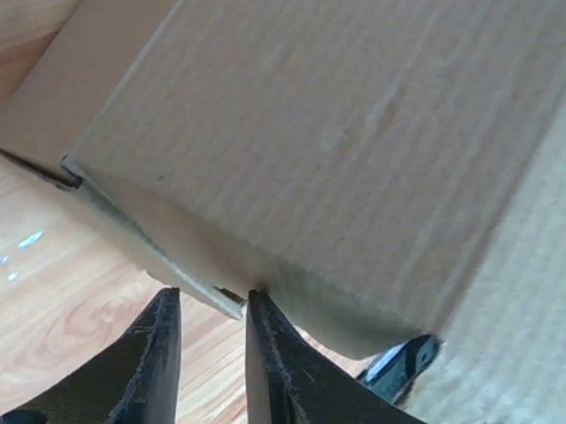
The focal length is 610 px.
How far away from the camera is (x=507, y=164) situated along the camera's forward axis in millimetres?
119

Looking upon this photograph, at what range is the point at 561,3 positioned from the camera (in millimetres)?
128

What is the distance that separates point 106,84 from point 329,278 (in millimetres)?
69

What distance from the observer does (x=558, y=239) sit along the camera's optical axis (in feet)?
0.389

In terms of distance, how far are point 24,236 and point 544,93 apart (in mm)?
156

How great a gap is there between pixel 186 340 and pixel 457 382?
180mm

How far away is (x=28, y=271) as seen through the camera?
0.198 metres

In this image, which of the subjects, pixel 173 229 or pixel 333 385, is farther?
pixel 173 229

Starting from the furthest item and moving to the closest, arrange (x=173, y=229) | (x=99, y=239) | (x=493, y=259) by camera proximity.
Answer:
(x=99, y=239), (x=173, y=229), (x=493, y=259)

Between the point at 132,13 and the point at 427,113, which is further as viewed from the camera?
the point at 132,13

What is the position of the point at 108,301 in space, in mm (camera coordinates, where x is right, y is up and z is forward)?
(-68, -35, 229)

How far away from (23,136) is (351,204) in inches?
3.58

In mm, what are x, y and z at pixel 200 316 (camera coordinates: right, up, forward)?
(-38, -48, 274)

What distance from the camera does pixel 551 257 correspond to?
0.385ft

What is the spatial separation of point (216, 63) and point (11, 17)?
79 millimetres

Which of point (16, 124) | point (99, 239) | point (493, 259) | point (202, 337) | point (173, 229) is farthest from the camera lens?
point (202, 337)

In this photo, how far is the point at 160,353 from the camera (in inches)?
4.03

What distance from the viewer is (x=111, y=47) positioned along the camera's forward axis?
0.486ft

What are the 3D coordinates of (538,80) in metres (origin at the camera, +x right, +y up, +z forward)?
(0.049, 0.025, 0.124)

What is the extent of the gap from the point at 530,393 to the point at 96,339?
0.546ft

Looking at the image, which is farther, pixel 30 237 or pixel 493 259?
pixel 30 237

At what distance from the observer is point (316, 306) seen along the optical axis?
126mm

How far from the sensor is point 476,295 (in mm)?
113
